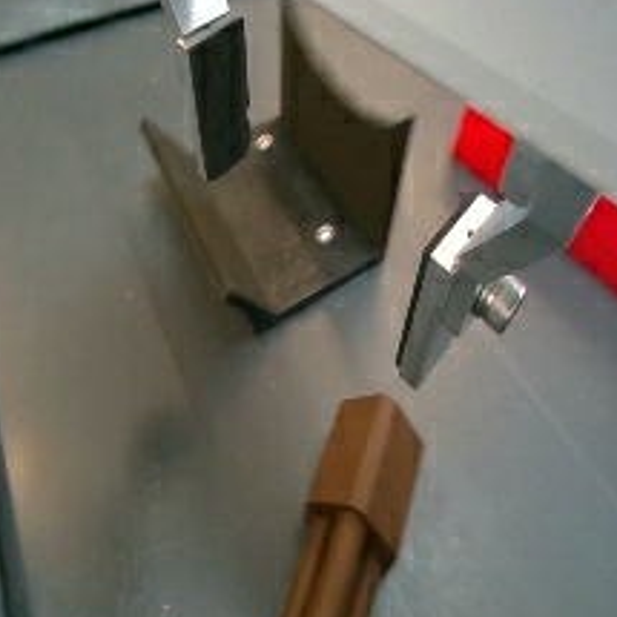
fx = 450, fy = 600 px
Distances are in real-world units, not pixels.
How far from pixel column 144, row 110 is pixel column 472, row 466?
About 28.8 cm.

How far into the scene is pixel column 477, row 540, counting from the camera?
About 19.8 cm.

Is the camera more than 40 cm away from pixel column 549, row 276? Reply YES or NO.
NO.

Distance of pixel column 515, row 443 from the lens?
About 22.2 cm.

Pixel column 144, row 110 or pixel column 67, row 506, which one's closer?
Pixel column 67, row 506.

